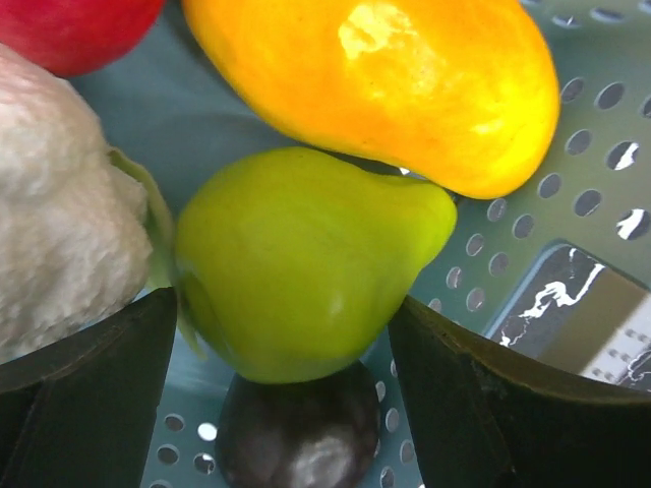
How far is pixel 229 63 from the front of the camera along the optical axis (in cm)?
11.3

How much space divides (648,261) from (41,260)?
14.7 cm

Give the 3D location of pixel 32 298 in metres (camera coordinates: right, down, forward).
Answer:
(-0.070, 0.013, 0.098)

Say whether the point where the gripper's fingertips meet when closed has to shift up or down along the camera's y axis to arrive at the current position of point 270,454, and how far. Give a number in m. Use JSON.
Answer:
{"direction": "down", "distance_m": 0.055}

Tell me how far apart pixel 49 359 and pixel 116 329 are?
1.9 cm

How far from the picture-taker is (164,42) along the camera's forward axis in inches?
5.47

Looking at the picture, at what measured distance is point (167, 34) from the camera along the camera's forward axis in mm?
138

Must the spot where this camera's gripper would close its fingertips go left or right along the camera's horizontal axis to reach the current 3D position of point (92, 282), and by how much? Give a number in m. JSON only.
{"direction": "left", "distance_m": 0.044}

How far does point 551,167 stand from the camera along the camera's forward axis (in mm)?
147

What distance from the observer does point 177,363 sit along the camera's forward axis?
0.191 meters

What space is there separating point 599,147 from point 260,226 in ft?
0.331

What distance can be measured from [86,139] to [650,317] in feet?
0.480

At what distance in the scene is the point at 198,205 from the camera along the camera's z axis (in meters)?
0.126

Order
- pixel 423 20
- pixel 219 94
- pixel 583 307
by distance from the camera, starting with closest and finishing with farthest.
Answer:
pixel 423 20
pixel 583 307
pixel 219 94

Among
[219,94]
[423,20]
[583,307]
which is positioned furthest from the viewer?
[219,94]

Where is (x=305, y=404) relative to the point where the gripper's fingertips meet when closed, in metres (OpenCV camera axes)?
(0.008, 0.038, 0.007)

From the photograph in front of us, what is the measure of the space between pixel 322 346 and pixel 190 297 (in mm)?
42

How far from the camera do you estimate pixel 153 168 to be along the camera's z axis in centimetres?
15.6

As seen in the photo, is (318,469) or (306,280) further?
(318,469)

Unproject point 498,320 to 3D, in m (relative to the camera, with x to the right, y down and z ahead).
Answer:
(0.057, 0.025, 0.150)

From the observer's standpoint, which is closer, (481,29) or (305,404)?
(481,29)

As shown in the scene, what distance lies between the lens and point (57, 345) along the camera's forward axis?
0.292 ft

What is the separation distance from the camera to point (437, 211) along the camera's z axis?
147mm

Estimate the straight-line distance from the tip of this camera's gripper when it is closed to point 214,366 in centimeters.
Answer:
6.8

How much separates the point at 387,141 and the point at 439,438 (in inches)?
3.01

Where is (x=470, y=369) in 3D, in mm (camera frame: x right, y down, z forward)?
(28, 24, 87)
